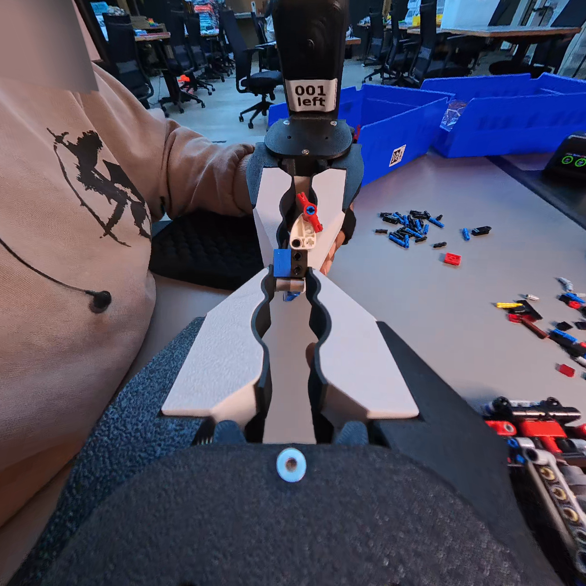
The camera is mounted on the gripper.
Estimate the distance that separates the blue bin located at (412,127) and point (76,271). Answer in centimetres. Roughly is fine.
52 cm
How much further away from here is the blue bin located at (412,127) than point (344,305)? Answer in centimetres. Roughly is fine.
33 cm
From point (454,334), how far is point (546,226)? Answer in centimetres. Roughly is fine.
26 cm
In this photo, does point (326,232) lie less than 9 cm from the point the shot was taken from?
No
